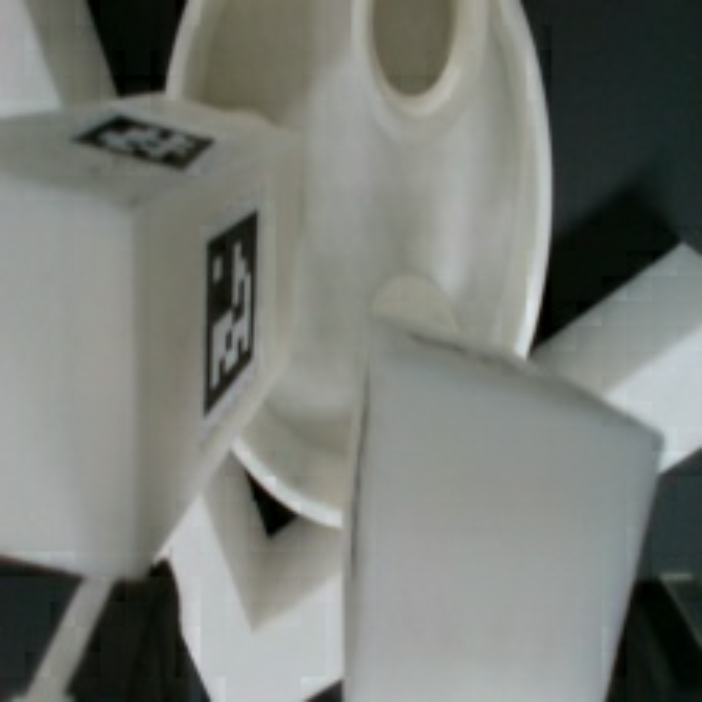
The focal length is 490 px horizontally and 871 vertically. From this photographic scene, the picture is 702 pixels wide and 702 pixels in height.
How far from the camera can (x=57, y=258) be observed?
68mm

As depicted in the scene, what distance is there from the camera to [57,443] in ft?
0.238

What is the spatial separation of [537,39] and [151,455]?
12.6 cm

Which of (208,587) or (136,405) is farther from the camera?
(208,587)

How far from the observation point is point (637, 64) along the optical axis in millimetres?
149

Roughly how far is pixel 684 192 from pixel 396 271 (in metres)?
0.093

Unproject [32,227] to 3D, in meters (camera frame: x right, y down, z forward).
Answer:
(-0.044, -0.009, 0.067)

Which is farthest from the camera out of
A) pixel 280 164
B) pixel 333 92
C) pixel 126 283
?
pixel 333 92

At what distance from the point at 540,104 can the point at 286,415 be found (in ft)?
0.294

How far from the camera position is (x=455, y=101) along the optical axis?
125mm

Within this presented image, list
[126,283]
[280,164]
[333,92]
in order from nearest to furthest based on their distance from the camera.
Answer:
[126,283], [280,164], [333,92]

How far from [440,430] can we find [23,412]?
0.060 meters

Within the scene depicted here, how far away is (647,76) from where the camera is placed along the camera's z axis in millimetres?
149

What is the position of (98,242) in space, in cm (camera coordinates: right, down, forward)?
(-3.5, -0.8, 6.8)

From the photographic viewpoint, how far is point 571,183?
15.6cm

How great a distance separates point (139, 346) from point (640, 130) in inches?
5.85

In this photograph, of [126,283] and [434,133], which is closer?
[126,283]

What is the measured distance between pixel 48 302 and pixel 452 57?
0.315 feet

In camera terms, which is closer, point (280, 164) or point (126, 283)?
point (126, 283)

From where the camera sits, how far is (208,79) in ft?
0.452

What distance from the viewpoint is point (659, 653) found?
0.070 meters

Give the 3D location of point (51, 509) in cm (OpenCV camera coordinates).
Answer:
(-4.5, 1.4, 7.4)

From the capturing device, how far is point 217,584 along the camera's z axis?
152 mm
